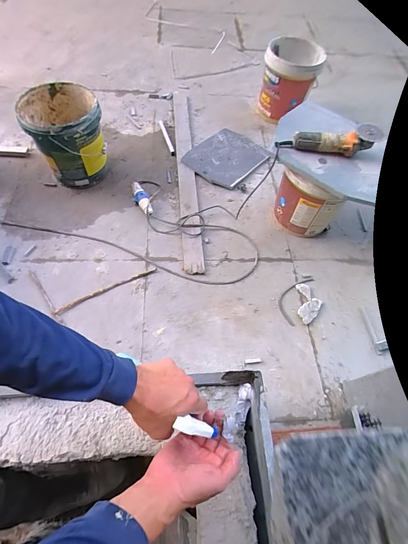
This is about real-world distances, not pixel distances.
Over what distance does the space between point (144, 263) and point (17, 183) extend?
781mm

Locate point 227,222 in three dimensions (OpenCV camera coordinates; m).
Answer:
(0.109, -0.228, 1.365)

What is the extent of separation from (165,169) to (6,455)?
128.8 centimetres

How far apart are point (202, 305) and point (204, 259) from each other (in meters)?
0.212

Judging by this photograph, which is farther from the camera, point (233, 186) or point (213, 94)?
point (213, 94)

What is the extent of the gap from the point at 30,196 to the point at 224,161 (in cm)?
94.8

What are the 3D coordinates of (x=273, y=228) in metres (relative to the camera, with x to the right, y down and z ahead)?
(0.319, -0.201, 1.360)

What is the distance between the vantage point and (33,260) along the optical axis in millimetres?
1201

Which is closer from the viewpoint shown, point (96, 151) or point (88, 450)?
point (88, 450)

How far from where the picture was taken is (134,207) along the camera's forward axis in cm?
135.9

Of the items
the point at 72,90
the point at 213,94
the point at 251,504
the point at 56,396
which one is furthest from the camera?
the point at 213,94

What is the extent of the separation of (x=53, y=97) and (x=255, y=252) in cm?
111.8

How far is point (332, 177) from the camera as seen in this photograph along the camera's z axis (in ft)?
3.449

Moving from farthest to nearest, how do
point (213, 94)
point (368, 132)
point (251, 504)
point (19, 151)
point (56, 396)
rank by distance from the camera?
point (213, 94) → point (19, 151) → point (368, 132) → point (251, 504) → point (56, 396)

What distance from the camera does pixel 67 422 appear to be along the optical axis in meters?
0.581

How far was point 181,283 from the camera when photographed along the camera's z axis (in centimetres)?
117.3

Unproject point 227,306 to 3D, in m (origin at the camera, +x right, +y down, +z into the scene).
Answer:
(0.089, 0.131, 1.142)

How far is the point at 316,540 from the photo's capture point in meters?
0.069

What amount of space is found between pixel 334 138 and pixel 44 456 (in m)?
1.203

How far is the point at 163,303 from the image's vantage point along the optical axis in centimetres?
112.2

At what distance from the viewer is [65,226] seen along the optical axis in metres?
1.301

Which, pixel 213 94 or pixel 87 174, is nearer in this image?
pixel 87 174

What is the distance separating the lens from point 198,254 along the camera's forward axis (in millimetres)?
1249
